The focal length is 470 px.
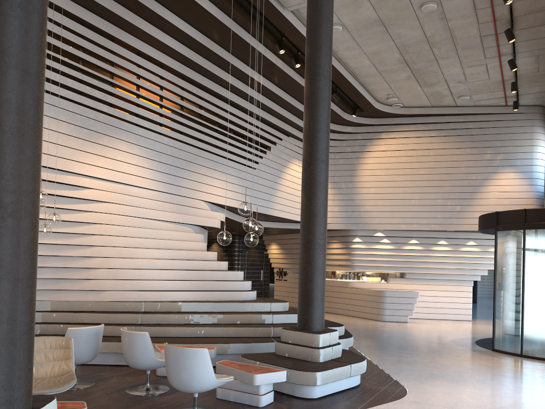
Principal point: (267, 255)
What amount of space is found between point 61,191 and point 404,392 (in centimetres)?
564

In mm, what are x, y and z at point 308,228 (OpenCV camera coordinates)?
(563, -369, 6387)

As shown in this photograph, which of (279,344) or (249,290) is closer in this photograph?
(279,344)

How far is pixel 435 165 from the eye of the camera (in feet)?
44.3

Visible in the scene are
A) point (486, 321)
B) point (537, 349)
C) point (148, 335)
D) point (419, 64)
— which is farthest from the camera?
point (486, 321)

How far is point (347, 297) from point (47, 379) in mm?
11388

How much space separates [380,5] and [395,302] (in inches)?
324

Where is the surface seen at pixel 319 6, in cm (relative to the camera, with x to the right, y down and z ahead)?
(71, -341, 642)

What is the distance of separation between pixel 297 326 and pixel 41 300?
4107mm

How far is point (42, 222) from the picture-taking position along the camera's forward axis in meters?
7.02

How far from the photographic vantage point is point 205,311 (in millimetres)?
8022

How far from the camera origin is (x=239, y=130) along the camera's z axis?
36.4 ft

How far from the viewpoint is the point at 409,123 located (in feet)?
44.4

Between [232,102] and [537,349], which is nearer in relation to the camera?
[537,349]

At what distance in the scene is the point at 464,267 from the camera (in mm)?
14471

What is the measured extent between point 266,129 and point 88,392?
8.47m

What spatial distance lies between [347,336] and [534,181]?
822 cm

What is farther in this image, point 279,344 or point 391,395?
point 279,344

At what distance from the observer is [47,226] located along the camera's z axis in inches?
235

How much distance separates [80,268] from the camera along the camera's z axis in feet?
25.5

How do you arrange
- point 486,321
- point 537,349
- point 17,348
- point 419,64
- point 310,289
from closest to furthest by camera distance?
point 17,348, point 310,289, point 537,349, point 419,64, point 486,321

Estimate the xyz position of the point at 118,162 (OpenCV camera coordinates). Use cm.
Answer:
(-248, -155, 782)

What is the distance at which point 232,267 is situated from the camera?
63.7 ft
